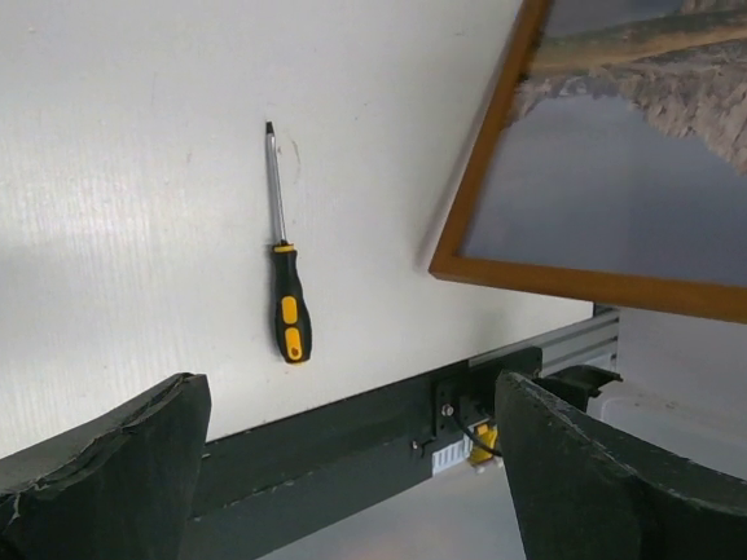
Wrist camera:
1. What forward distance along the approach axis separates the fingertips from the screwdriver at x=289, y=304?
For the fingertips to be even with the screwdriver at x=289, y=304, the arm must advance 233mm.
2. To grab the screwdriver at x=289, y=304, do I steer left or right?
Horizontally, the screwdriver at x=289, y=304 is offset from the gripper to the left.
